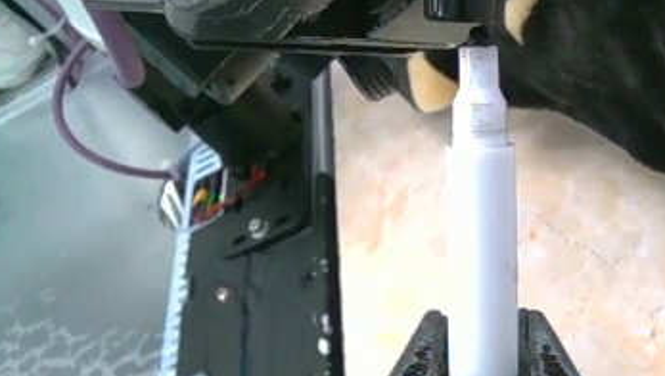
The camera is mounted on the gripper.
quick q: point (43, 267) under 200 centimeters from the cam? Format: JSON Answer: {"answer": true}
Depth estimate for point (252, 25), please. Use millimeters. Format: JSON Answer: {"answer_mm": 155}
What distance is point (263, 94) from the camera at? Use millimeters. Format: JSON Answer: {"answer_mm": 611}
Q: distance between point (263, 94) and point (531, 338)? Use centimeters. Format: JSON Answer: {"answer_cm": 50.2}
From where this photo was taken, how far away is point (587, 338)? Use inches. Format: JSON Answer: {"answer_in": 15.5}
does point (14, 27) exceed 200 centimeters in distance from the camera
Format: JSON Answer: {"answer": false}
